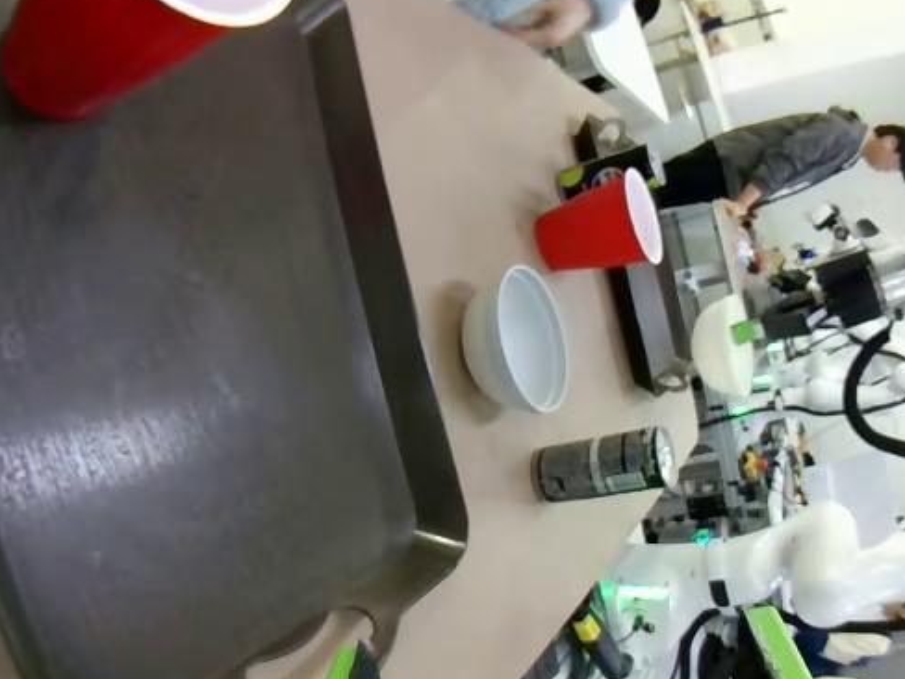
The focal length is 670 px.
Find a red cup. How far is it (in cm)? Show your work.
Pixel: (607, 229)
Edges: (537, 228), (657, 214)
Size in pixels = sqrt((657 - 537)**2 + (228 - 214)**2) = 121 px
Actual size ~ 11.5 cm
Distance from the camera = focal length * actual size / size in pixels = 670 * 11.5 / 121 = 63.7 cm
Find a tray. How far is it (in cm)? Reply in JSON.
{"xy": [199, 451], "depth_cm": 29.0}
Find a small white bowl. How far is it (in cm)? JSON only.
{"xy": [533, 331], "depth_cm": 54.0}
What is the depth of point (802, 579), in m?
0.934
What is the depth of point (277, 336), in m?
0.348
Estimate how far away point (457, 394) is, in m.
0.479
